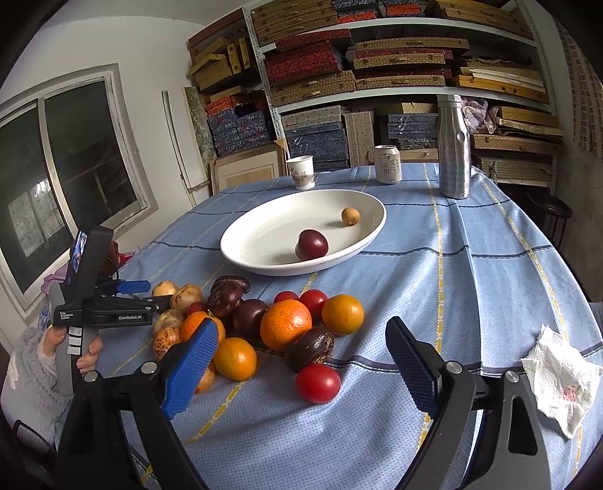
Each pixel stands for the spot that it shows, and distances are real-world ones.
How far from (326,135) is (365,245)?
128.9cm

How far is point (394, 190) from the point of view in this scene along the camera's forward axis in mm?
472

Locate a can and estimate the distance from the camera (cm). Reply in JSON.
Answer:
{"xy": [388, 164], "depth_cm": 48.1}

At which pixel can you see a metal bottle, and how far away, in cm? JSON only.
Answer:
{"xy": [453, 147], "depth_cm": 33.5}

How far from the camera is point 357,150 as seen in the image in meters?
1.313

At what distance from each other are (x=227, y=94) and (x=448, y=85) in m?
1.547

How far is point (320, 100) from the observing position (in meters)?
1.160

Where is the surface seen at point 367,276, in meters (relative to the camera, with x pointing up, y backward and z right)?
(-0.022, -0.263, 0.075)

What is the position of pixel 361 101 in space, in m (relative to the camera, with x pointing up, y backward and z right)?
(1.019, -1.239, 0.381)

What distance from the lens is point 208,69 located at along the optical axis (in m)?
1.228

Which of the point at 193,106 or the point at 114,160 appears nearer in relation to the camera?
the point at 114,160

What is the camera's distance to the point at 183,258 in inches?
16.44

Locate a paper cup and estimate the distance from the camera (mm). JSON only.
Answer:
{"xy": [300, 172], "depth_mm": 579}

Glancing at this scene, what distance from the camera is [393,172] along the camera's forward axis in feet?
1.607

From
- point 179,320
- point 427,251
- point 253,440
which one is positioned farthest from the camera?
point 427,251

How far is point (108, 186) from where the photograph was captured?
1.051m

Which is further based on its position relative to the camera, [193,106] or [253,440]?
[193,106]

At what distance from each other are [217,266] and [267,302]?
14.4cm

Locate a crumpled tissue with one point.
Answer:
(562,381)

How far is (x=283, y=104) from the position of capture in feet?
4.083

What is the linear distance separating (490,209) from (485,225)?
6.7cm
